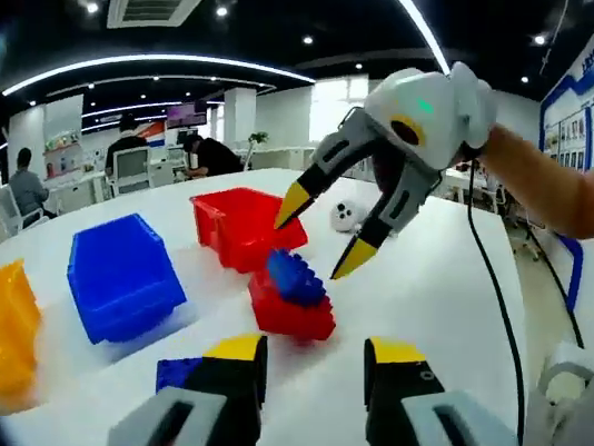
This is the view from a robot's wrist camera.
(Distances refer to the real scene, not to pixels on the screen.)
Input: What's the straight distance from pixel (427, 124) over to pixel (360, 144)? Roughly is fine.
Output: 72 millimetres
Input: Check whether the distance from the camera to pixel (250, 116) exceeds 12000 millimetres. Write 1 for yes and 0 for no.
Output: 0
Input: Let me know the depth of pixel (325, 320). Roughly is fine.
Output: 175 millimetres
Input: Give me the direct distance from pixel (424, 349) to pixel (250, 116). Roughly is fine.
Output: 5792 millimetres
Input: Can you measure pixel (122, 122) to pixel (319, 424)? Roughly is fine.
Output: 2939 millimetres
Input: I need to know which is nearer the camera, pixel (427, 124) or pixel (122, 122).
Output: pixel (427, 124)
Input: How much distance separates the camera from pixel (424, 349)? Roughly is fine.
Output: 171 millimetres
Input: Depth of pixel (319, 424) from the viewer? Roughly is fine.
Output: 115 millimetres
